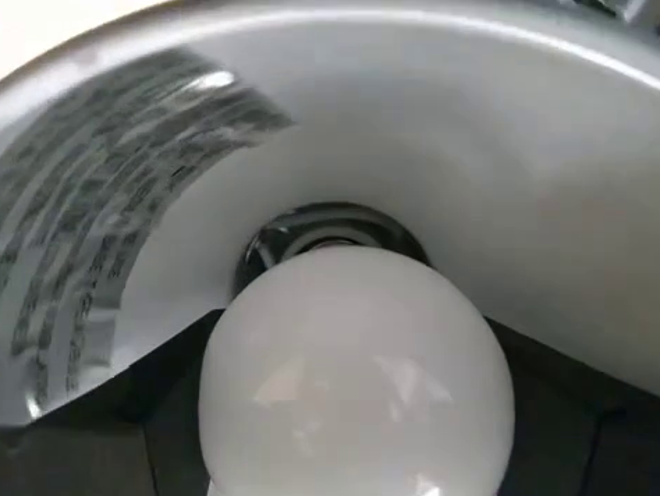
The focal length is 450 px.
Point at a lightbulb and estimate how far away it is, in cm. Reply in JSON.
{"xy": [355, 364], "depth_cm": 6.6}
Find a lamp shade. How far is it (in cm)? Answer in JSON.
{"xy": [56, 250], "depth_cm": 8.6}
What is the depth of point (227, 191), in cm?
10.3
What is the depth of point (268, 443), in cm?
6.6
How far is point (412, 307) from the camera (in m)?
0.07
